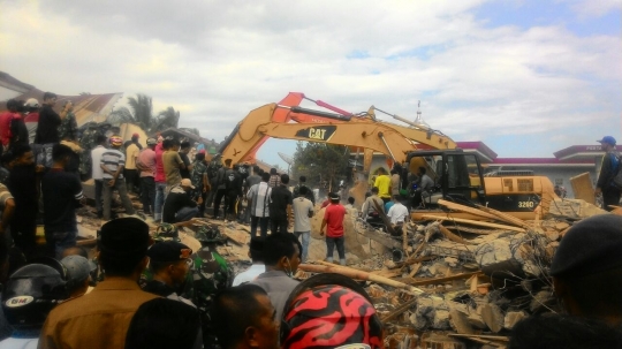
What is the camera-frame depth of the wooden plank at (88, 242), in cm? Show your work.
Opposite edges: (76, 243), (96, 242)
Actual size across the view ~ 32.0 cm
Size in pixels = sqrt((96 - 76)**2 + (243 - 242)**2) = 20 px
Focal length ~ 600 px
Depth = focal length * actual size / size in pixels = 600 * 32.0 / 20 = 960.0 cm
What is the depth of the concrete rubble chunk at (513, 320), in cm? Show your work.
Opposite edges: (504, 328), (524, 312)
Actual size across the view ~ 27.8 cm
Size in pixels = sqrt((524 - 504)**2 + (328 - 312)**2) = 26 px
Depth = focal length * actual size / size in pixels = 600 * 27.8 / 26 = 641.5 cm
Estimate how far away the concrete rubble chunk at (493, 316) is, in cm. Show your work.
Opposite edges: (492, 303), (492, 331)
Actual size across the view ~ 31.5 cm
Size in pixels = 331 - 303 = 28 px
Depth = focal length * actual size / size in pixels = 600 * 31.5 / 28 = 675.0 cm
